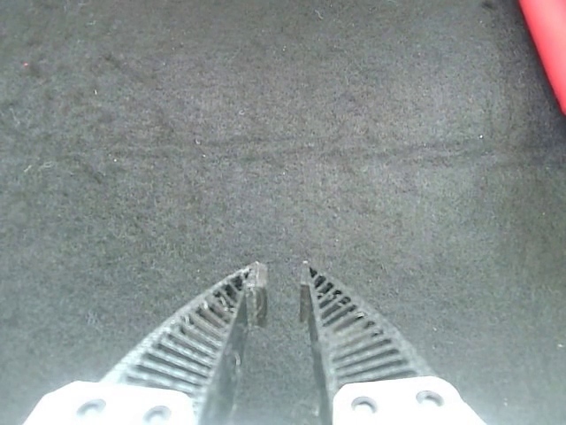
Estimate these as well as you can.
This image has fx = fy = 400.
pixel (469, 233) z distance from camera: 0.16 m.
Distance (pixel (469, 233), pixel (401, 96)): 0.07 m.
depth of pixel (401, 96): 0.19 m.
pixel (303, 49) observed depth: 0.20 m.
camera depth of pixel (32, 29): 0.22 m.
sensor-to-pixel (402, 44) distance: 0.20 m.
